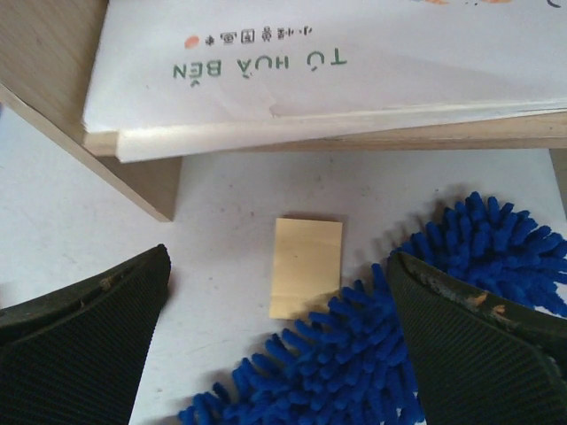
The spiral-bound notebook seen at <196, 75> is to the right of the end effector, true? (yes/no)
No.
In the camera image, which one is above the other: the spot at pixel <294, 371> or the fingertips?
The fingertips.
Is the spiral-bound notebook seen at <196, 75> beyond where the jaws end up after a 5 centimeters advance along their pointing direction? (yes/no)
Yes.
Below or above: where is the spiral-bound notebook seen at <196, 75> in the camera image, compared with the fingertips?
Above.
